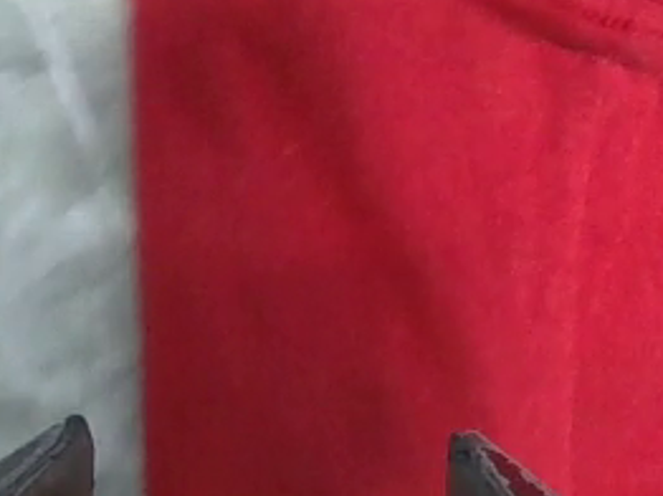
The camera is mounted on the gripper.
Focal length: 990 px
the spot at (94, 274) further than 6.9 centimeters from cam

Yes

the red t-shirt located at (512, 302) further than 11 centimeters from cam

Yes

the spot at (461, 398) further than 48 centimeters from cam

No

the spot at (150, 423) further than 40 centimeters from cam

No

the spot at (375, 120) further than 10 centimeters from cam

Yes

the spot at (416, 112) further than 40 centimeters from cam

No

